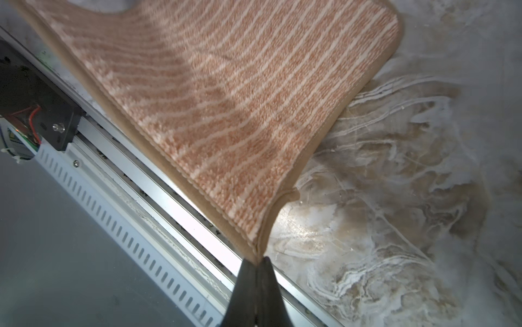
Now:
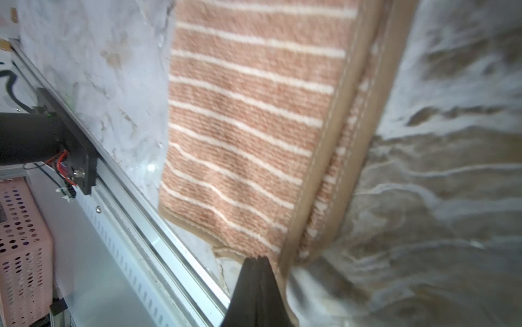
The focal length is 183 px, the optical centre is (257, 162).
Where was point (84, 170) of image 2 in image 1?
[65, 125]
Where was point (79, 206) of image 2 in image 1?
[39, 166]
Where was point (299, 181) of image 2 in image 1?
[264, 122]
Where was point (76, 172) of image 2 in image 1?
[56, 126]
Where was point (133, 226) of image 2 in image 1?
[119, 175]
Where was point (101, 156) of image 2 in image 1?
[87, 114]
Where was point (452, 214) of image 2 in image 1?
[323, 138]
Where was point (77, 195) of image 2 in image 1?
[39, 154]
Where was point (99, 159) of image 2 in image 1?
[83, 117]
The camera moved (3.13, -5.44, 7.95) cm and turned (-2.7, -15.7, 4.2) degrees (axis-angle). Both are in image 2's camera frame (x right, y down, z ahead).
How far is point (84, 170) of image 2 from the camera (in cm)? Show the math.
In image 1: (65, 125)
Lens distortion: small
Corrected for the turn = (65, 125) rotated by (2.7, 15.7, -4.2) degrees = (146, 134)
Shift in x = 146 - 84 = 62 px
Pixels from centre = 146 - 257 = -111 px
Depth = (focal length * move right - pixels from centre * move ahead) / shift = (183 * 3.13 - (-111) * 7.95) / 62 = (572.79 - (-882.45)) / 62 = 1455.24 / 62 = 23.5 cm
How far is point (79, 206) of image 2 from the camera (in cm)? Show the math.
In image 1: (39, 166)
Lens distortion: small
Corrected for the turn = (39, 166) rotated by (2.7, 15.7, -4.2) degrees = (133, 168)
Shift in x = 133 - 79 = 54 px
Pixels from centre = 133 - 257 = -124 px
Depth = (focal length * move right - pixels from centre * move ahead) / shift = (183 * 3.13 - (-124) * 7.95) / 54 = (572.79 - (-985.8)) / 54 = 1558.59 / 54 = 28.9 cm
